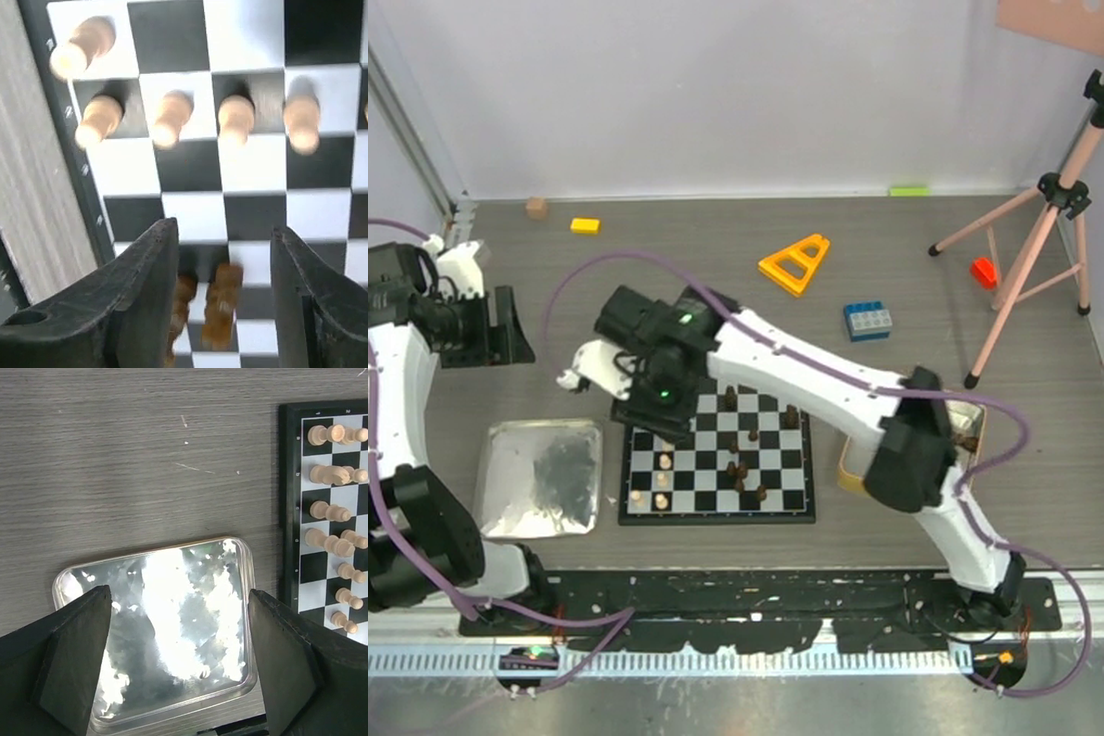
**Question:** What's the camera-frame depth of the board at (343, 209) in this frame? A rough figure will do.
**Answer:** Along the camera's viewing axis, the board at (343, 209) is 230 millimetres out.

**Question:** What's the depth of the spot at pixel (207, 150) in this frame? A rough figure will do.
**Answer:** Along the camera's viewing axis, the spot at pixel (207, 150) is 223 millimetres out.

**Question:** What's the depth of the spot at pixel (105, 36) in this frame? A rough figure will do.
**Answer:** Along the camera's viewing axis, the spot at pixel (105, 36) is 194 millimetres out.

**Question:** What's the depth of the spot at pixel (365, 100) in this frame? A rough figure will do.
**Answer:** Along the camera's viewing axis, the spot at pixel (365, 100) is 197 millimetres out.

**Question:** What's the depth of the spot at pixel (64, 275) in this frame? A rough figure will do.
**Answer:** Along the camera's viewing axis, the spot at pixel (64, 275) is 311 millimetres out.

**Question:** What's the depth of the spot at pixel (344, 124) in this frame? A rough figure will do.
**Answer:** Along the camera's viewing axis, the spot at pixel (344, 124) is 204 millimetres out.

